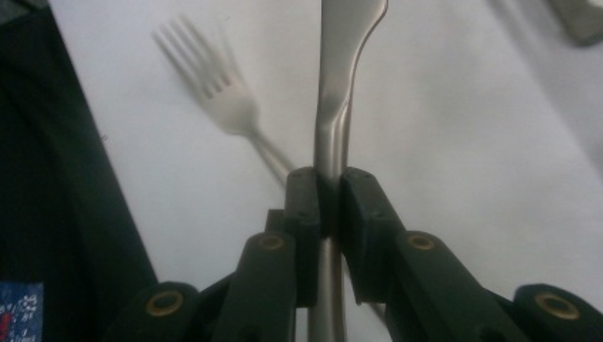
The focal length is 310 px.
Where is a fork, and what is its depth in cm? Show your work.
Location: (208, 70)
Edges: (209, 115), (248, 88)
Size in pixels = √((248 - 209)² + (115 - 88)²) = 47 px
True size ≈ 2.5 cm
Depth = focal length × true size / size in pixels = 310 × 2.5 / 47 = 16.5 cm
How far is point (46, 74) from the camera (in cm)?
24.0
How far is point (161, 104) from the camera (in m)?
0.169
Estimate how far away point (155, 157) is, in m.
0.165
